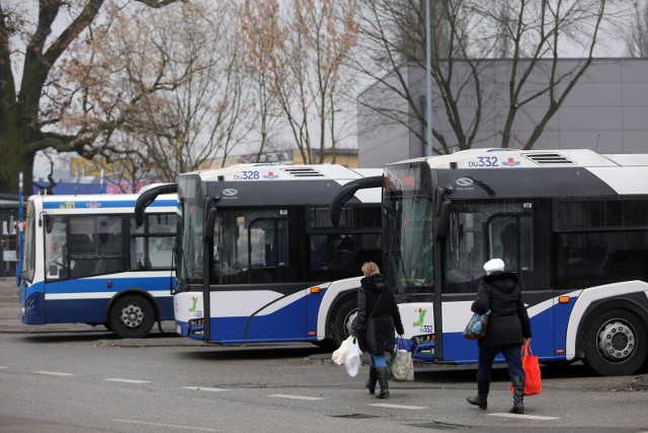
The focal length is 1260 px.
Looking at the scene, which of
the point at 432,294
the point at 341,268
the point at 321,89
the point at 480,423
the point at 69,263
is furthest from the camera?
the point at 321,89

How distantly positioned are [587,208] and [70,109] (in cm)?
2580

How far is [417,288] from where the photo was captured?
604 inches

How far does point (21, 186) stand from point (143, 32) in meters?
5.80

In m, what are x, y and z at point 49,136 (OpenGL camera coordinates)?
(-9.00, 2.62, -41.19)

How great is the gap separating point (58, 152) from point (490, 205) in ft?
90.7

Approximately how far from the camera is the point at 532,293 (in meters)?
15.5

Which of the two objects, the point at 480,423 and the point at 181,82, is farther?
the point at 181,82

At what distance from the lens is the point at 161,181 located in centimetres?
4462

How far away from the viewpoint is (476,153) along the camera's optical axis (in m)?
15.8

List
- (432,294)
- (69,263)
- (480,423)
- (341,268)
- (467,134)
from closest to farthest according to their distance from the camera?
1. (480,423)
2. (432,294)
3. (341,268)
4. (69,263)
5. (467,134)

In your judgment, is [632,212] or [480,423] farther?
[632,212]

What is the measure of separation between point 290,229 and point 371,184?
98.2 inches

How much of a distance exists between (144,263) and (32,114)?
18616 millimetres

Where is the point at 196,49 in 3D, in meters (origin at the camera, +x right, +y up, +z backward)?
(-3.64, 4.79, -36.06)

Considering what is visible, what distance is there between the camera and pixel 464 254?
15234 millimetres

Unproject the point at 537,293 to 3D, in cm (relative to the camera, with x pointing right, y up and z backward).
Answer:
(262, -95, -1549)

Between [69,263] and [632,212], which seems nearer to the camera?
[632,212]

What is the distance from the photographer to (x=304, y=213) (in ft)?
62.7

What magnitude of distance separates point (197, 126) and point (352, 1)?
7923mm

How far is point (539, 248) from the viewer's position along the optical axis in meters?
15.5

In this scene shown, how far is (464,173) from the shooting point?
50.9ft

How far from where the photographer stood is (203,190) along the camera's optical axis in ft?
61.4
